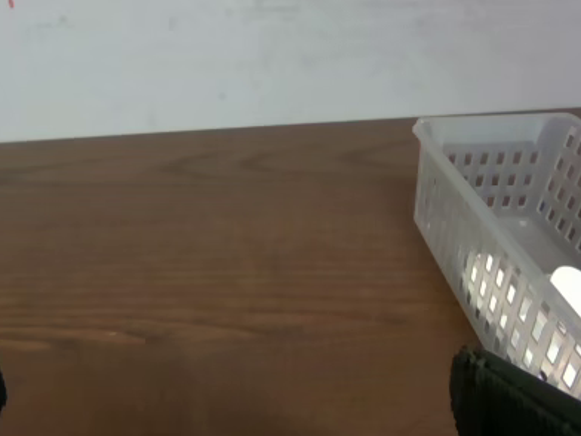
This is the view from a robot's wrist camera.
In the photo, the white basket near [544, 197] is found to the right of the gripper.
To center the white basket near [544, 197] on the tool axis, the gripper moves 27cm to the right and 10cm down.
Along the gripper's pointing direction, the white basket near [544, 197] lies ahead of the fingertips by 29cm.
